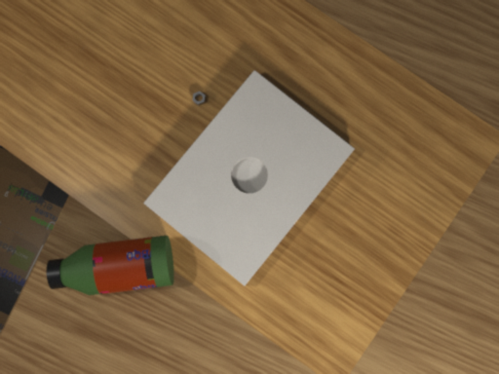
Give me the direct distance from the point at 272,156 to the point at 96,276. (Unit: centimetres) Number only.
21.4
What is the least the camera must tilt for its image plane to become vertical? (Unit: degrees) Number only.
83
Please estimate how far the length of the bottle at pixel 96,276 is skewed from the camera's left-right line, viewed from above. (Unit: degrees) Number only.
7
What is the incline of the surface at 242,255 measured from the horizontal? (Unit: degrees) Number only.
0
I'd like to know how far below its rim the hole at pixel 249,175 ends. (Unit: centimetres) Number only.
1.0
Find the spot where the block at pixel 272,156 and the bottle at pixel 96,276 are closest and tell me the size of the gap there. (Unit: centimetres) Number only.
1.0
